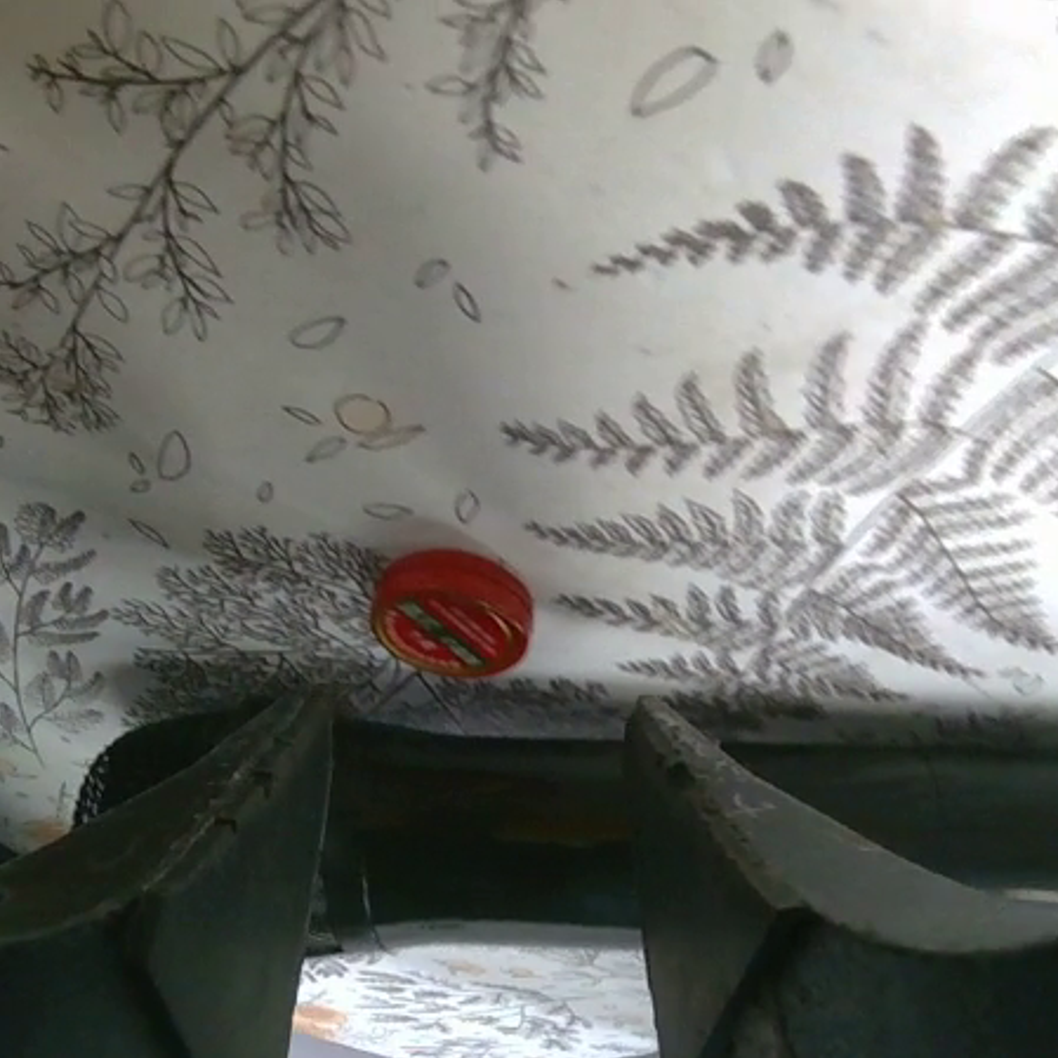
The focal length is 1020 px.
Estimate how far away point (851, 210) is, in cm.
10.2
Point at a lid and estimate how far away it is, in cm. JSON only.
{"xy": [448, 609], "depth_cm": 15.7}
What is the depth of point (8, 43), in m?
0.101
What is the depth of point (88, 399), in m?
0.141
